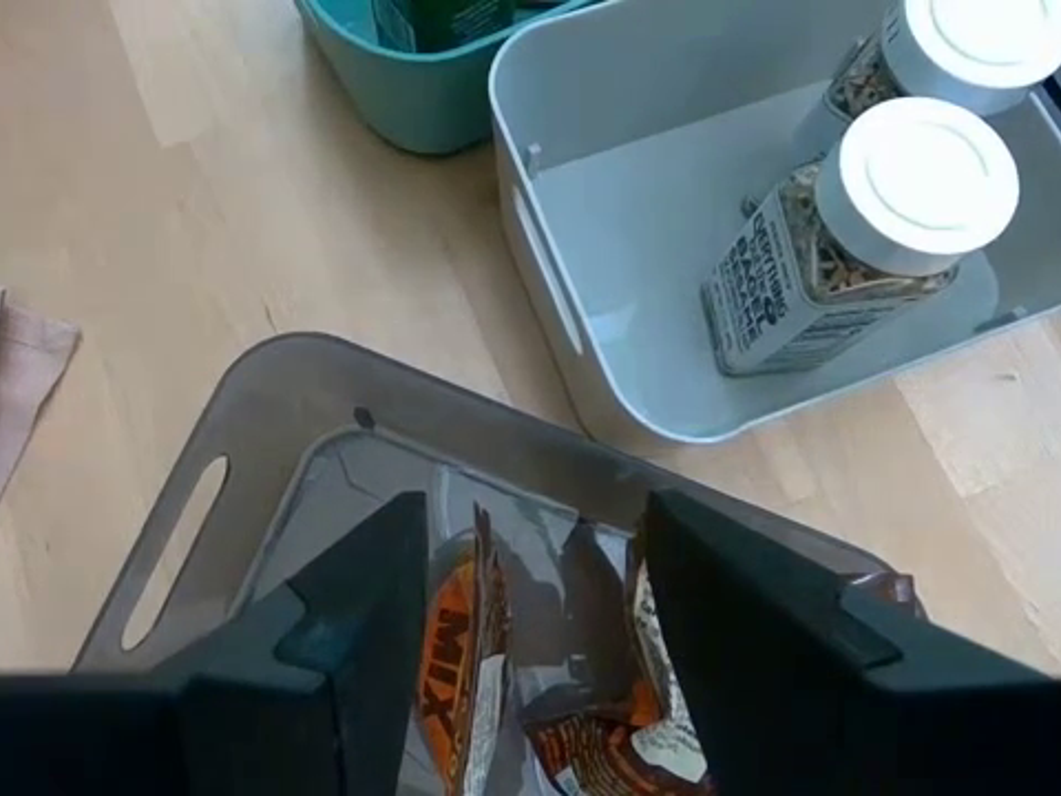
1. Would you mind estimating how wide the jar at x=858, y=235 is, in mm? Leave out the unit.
49
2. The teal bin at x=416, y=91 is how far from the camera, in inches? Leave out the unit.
9.5
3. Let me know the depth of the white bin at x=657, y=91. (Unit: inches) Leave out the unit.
10.8
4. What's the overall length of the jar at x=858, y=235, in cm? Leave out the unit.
10.9
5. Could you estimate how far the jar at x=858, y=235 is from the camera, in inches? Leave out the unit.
7.0
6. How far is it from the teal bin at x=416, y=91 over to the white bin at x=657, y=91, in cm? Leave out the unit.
9.7
